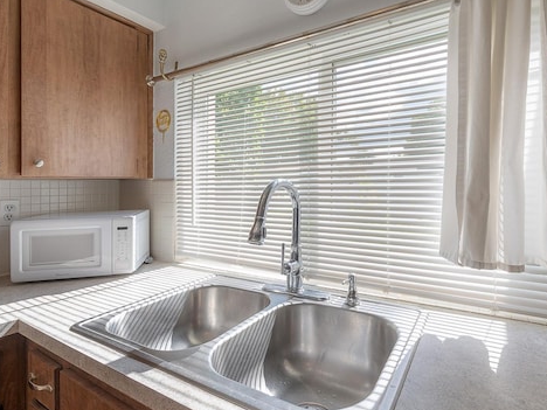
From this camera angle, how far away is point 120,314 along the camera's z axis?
1051 mm

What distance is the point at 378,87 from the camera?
3.69 ft

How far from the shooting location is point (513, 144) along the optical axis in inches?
30.3

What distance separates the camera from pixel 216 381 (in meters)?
0.66

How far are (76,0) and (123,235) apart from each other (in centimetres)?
110

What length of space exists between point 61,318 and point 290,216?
33.6 inches

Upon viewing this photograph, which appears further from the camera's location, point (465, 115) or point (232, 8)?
point (232, 8)

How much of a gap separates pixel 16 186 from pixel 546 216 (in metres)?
2.18

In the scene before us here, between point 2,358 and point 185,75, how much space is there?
133cm

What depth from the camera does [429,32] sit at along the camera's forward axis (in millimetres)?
1018

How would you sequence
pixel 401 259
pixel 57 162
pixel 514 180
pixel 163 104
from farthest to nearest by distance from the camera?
pixel 163 104 → pixel 57 162 → pixel 401 259 → pixel 514 180

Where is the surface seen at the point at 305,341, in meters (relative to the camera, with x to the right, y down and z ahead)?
(0.11, 0.46, 1.05)

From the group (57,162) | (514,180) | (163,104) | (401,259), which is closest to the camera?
(514,180)

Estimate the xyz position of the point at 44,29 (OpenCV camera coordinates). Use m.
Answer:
(-0.96, -0.74, 1.41)

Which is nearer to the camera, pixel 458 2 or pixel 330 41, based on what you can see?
pixel 458 2

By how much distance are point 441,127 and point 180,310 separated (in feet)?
3.83

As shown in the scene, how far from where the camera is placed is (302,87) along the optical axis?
1310 mm

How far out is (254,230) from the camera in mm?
1053

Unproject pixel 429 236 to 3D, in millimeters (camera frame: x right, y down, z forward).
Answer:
(541, 109, 1035)

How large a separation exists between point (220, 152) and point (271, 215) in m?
0.45

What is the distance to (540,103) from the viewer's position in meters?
0.78

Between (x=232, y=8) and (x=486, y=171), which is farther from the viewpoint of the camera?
(x=232, y=8)

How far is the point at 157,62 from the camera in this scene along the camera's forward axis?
184cm
